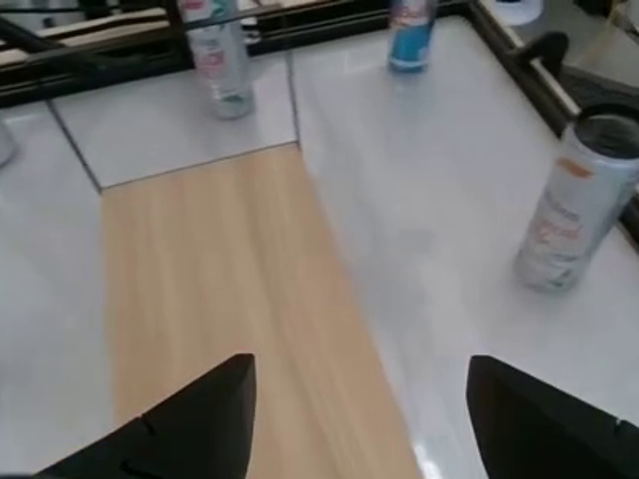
width across the orange-marked can: 6.2 cm.
the orange-marked can maximum length: 16.8 cm.
